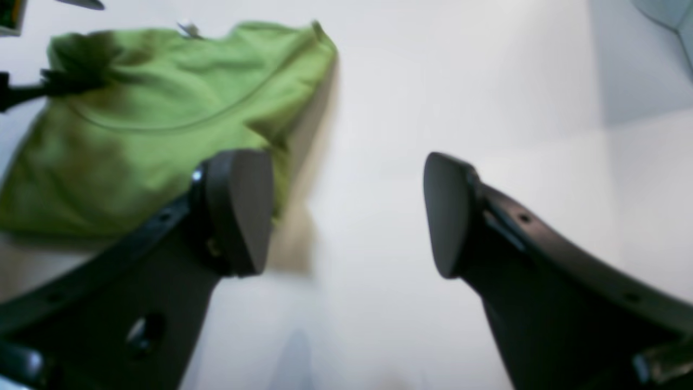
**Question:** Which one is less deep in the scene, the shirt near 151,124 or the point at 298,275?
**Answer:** The point at 298,275

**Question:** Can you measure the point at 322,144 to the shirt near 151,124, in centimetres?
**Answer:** Approximately 14.6 cm

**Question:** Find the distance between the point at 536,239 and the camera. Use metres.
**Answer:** Approximately 0.064 m

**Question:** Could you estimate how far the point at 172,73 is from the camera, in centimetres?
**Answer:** Approximately 27.1 cm

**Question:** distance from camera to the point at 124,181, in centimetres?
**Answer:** Approximately 22.3 cm

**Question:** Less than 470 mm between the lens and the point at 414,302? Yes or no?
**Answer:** Yes

